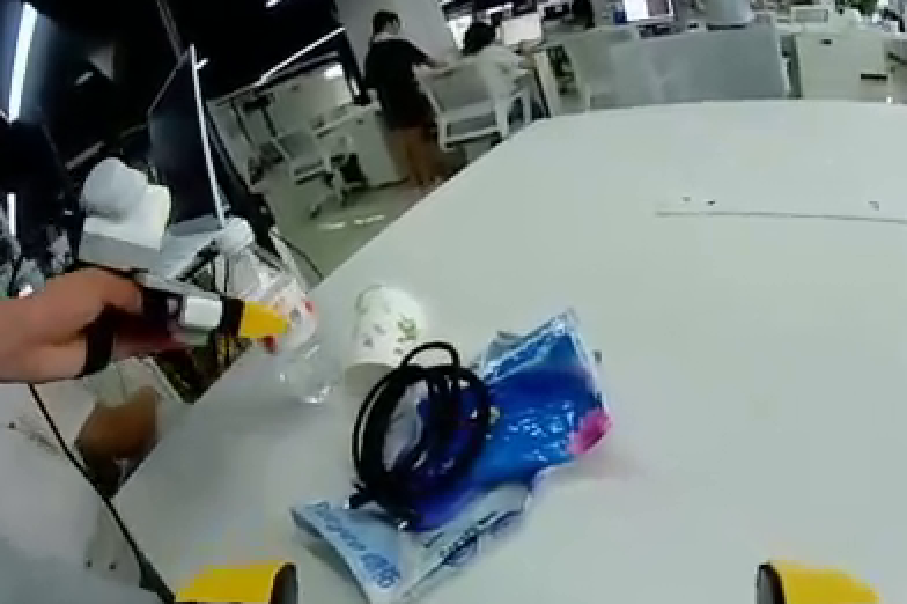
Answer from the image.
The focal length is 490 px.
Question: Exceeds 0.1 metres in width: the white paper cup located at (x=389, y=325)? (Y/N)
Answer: N

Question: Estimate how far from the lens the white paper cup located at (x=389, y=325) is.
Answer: 15.1 inches

